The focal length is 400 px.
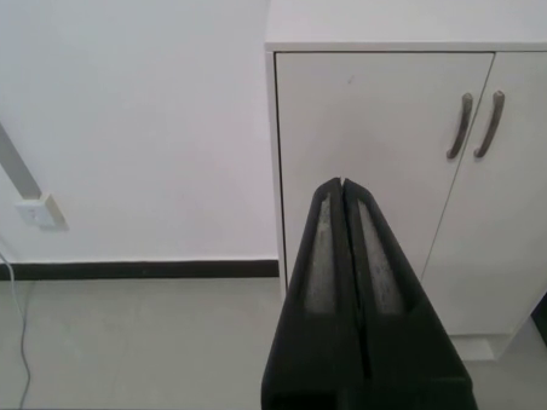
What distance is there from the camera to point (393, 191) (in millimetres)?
534

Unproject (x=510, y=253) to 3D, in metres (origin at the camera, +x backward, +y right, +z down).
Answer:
(-0.619, 0.388, 0.079)

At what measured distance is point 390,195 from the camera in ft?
1.769

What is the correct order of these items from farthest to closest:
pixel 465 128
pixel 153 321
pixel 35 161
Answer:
pixel 153 321 → pixel 35 161 → pixel 465 128

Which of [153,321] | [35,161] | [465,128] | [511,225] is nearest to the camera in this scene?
[465,128]

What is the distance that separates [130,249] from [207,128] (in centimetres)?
43.4

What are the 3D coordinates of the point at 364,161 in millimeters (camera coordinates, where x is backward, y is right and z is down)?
(-499, 116, -55)

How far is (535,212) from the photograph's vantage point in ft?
1.821

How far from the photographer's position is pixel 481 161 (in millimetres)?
495

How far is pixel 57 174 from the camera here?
88.5cm

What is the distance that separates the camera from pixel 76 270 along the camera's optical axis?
1094mm

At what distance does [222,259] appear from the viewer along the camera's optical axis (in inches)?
41.70

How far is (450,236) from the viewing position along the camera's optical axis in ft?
1.959

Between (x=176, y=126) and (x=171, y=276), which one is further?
(x=171, y=276)

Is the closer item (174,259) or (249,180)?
(249,180)

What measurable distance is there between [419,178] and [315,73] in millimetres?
207

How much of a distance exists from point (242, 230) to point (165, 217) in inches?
7.19

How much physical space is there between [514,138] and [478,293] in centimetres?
34.5

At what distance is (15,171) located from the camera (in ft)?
2.844

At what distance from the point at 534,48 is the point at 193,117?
1.872 feet

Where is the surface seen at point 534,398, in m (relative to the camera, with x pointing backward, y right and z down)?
(-0.838, 0.586, 0.437)

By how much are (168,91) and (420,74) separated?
0.479m
